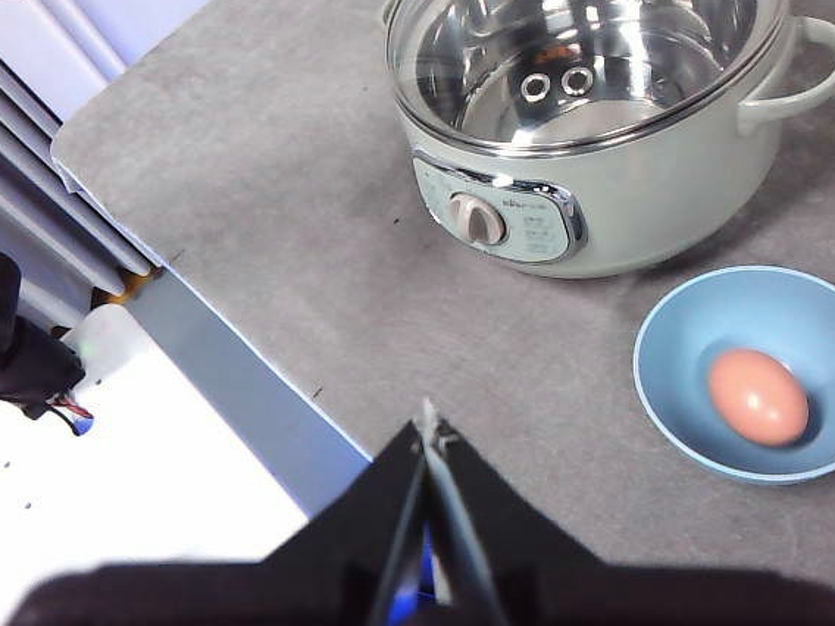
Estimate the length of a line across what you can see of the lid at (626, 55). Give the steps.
Physical size ≈ 21.7 cm
Edges: (388, 55), (756, 55)
Size in the image = 756 - 388 = 368 px
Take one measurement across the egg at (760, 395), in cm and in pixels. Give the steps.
Physical size ≈ 4.3 cm
Edges: (730, 426), (787, 369)
Size in the image = √((787 - 730)² + (426 - 369)²) = 81 px
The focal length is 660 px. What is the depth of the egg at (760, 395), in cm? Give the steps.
Depth = focal length × physical size / size in the image = 660 × 4.3 / 81 = 35.0 cm
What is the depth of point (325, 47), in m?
0.70
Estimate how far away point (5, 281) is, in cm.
47.9
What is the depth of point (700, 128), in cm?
34.2
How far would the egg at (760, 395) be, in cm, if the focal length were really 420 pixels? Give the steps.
Depth = focal length × physical size / size in the image = 420 × 4.3 / 81 = 22.3 cm
